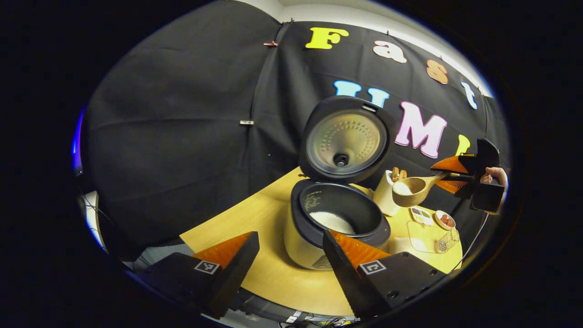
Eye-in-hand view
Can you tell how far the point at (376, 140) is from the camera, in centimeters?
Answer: 31.8
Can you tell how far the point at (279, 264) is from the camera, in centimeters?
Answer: 26.7
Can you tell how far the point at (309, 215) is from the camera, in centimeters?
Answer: 25.2
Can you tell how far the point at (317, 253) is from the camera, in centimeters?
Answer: 20.4
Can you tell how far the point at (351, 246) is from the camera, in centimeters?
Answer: 10.0
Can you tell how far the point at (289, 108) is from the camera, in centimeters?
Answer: 86.8
